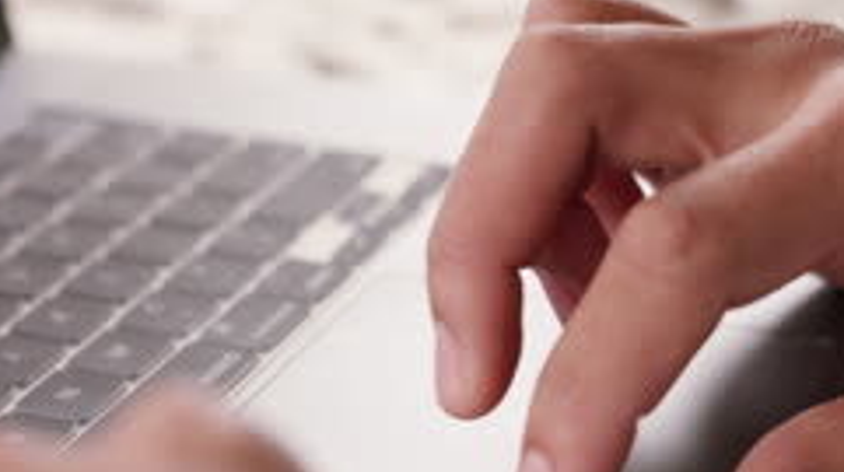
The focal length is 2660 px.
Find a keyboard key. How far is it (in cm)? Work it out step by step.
Position in the image: (316, 187)
Opposite edges: (260, 215), (369, 155)
Apparent size = sqrt((369 - 260)**2 + (215 - 155)**2) = 124 px
Physical size ~ 2.5 cm
Depth = focal length * physical size / apparent size = 2660 * 2.5 / 124 = 53.6 cm
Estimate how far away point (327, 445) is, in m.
0.453
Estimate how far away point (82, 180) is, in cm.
53.8
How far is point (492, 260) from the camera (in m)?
0.442
